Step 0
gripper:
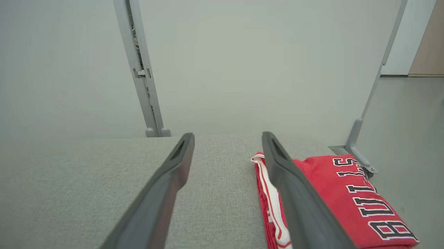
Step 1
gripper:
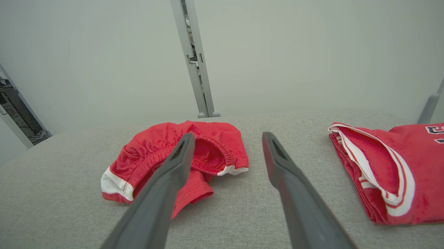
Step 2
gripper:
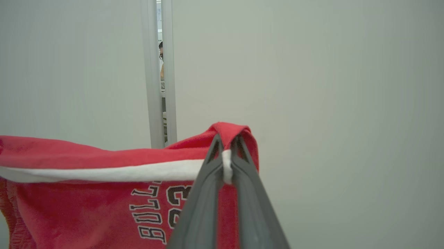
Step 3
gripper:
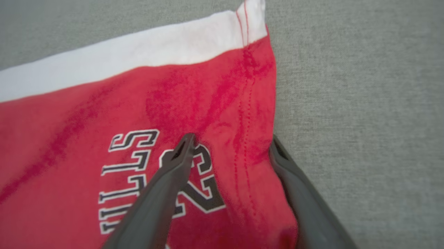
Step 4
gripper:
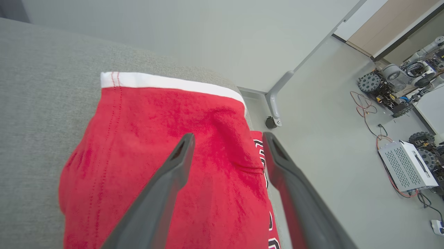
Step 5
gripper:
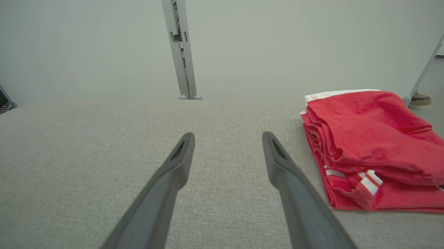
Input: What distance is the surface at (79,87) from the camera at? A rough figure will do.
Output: 82 centimeters
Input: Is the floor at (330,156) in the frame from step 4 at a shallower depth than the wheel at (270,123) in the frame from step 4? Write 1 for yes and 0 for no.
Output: 0
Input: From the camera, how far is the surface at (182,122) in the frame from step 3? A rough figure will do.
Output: 10 centimeters
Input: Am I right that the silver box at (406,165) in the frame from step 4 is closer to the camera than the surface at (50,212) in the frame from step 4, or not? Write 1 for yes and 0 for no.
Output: 0
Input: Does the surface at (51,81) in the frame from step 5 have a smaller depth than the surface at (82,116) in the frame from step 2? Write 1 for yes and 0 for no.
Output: 0
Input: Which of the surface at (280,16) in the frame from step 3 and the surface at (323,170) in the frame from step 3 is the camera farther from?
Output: The surface at (280,16) in the frame from step 3
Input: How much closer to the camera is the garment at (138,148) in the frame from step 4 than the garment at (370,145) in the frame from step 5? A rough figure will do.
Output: 7 centimeters
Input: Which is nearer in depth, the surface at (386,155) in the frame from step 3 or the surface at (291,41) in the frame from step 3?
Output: The surface at (386,155) in the frame from step 3
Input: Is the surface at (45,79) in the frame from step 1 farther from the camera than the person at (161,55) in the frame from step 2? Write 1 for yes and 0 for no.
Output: 1
